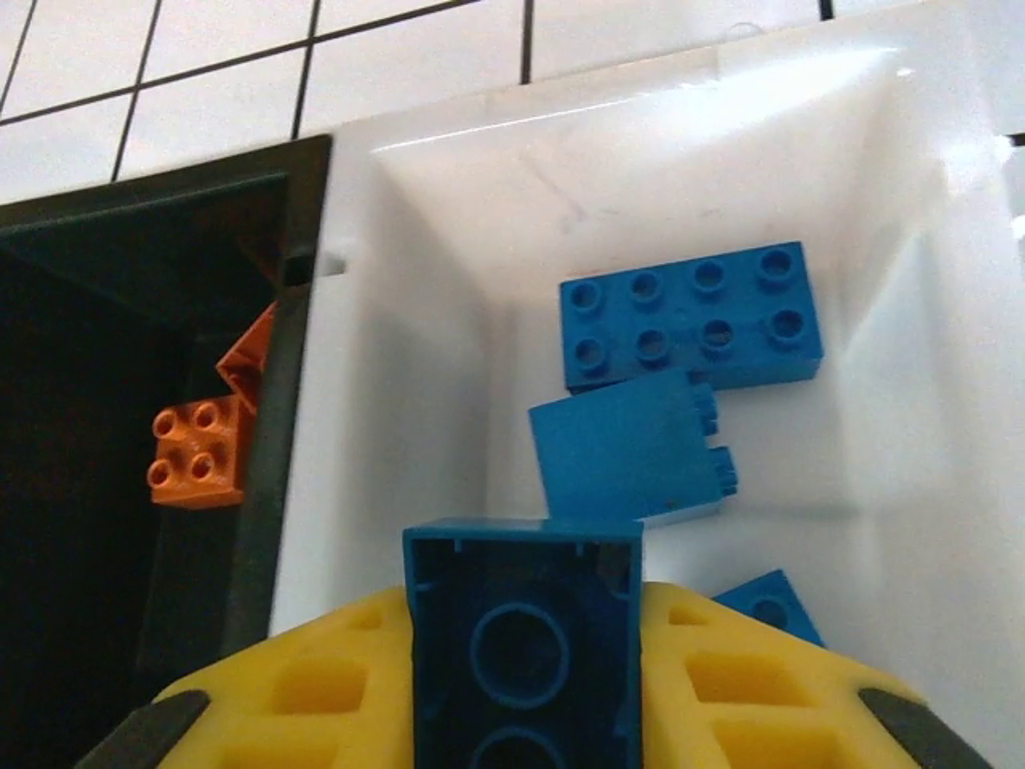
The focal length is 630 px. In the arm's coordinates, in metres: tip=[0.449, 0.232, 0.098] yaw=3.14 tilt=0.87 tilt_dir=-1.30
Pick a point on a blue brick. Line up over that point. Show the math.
Blue brick: at (521, 593)
Where the gripper would land: (526, 624)
Offset right in the image ≈ 0.003 m
Offset up in the image ≈ 0.004 m
Image right, in the arm's axes = (cos(yaw), sin(yaw)) = (cos(3.14), sin(3.14)) = (-1.000, 0.002)
Image up, in the arm's axes = (-sin(yaw), cos(yaw)) = (-0.002, -1.000)
Move = offset right × image right + offset up × image up = 0.003 × (-1.000, 0.002) + 0.004 × (-0.002, -1.000) = (-0.003, -0.004) m
Goal = tip + move = (0.449, 0.232) + (-0.003, -0.004) = (0.446, 0.228) m
Distance to move = √((-0.003)² + (-0.004)²) = 0.005 m
Lined up before the move (within 0.02 m)? 0.005 < 0.02, so yes
